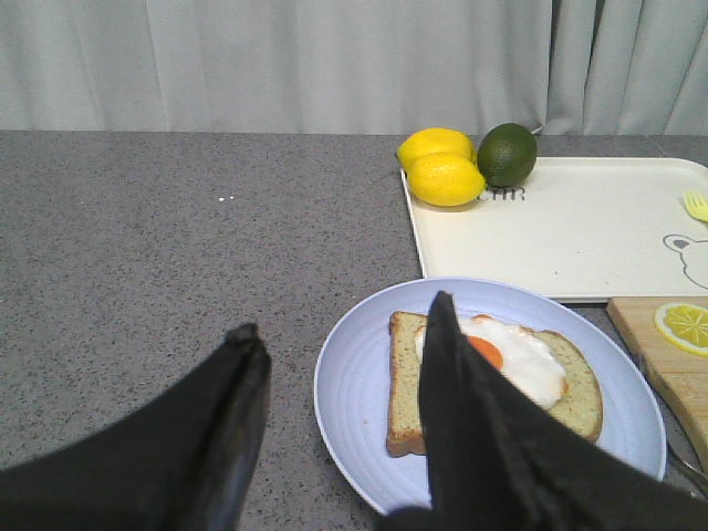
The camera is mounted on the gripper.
Looking at the point at (x=682, y=401) and the point at (x=677, y=267), what sits nearer the lens is the point at (x=682, y=401).
From the point at (x=513, y=322) to the point at (x=677, y=267) it is 21 cm.
From the lens, the point at (x=153, y=105) is about 72 cm away.
The camera is separated from the point at (x=513, y=322) by 43 cm.
